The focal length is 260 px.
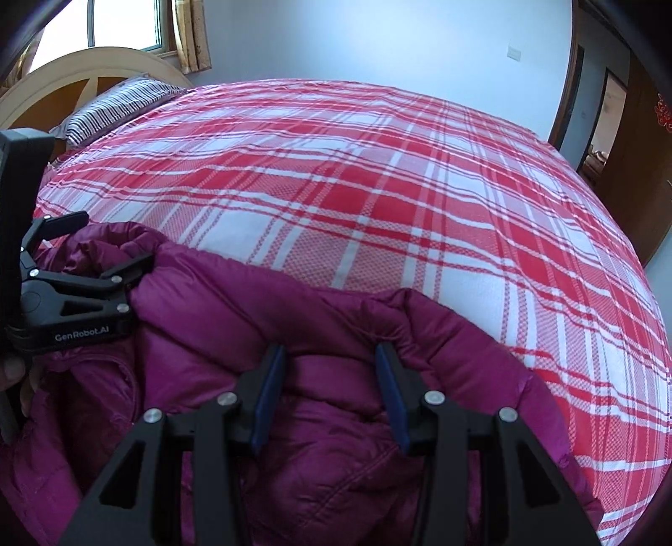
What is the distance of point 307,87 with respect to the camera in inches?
23.23

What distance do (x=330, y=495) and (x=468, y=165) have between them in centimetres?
34.3

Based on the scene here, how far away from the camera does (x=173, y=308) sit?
0.11 m

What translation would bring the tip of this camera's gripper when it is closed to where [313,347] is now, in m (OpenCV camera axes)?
(-0.008, -0.010, -0.016)

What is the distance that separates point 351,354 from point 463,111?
0.81 m

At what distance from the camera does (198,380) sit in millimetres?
93

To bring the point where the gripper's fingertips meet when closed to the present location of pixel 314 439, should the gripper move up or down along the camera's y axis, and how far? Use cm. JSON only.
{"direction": "down", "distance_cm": 2.2}

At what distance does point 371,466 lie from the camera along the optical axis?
0.251 ft

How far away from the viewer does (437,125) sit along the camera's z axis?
1.222 ft

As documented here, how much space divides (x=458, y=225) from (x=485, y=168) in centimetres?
17.6

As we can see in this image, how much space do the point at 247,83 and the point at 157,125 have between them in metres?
0.60

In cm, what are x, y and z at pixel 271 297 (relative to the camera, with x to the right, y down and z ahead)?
(-2.6, 0.5, 11.8)

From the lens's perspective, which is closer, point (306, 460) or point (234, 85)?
point (306, 460)

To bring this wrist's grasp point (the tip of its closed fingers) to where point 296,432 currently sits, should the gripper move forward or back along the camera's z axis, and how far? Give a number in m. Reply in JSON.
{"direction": "back", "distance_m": 0.039}

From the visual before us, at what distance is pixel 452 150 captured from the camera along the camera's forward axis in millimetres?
289

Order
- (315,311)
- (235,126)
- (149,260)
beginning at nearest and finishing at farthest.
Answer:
(315,311)
(149,260)
(235,126)

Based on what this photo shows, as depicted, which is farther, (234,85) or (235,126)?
(234,85)

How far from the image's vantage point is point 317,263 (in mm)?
149

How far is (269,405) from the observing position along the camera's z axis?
0.08 meters

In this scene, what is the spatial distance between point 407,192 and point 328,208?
0.07 meters

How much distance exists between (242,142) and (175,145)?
14.7cm

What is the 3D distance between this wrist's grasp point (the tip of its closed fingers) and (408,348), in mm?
41

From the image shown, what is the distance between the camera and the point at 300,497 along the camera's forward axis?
7.0 cm

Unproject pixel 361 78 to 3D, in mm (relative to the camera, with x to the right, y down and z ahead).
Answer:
(223, -1397, 1290)

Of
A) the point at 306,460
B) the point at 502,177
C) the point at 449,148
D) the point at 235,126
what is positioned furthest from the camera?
the point at 235,126

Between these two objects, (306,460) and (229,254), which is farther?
(229,254)

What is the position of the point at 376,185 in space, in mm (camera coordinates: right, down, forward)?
(40, -86, 202)
